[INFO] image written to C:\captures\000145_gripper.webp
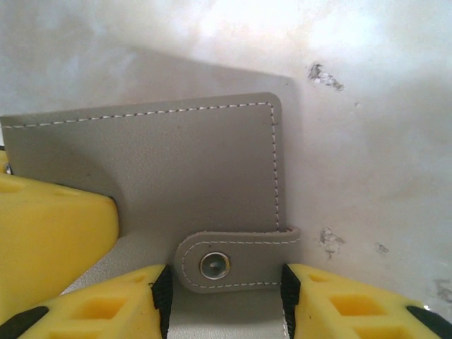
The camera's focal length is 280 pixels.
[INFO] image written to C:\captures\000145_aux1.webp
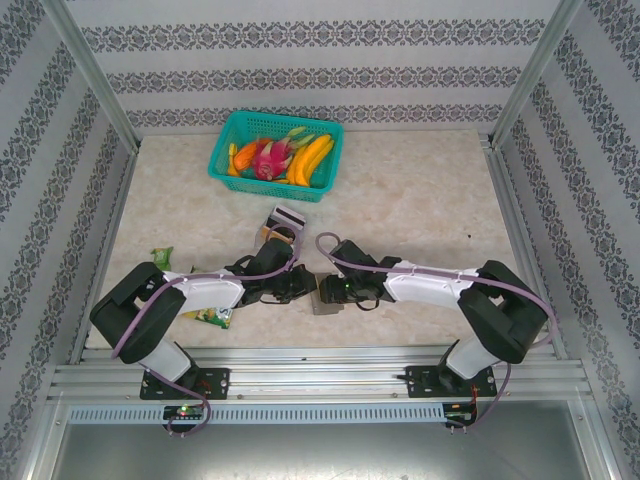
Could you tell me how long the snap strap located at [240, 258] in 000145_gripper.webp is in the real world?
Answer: 3.7 centimetres.
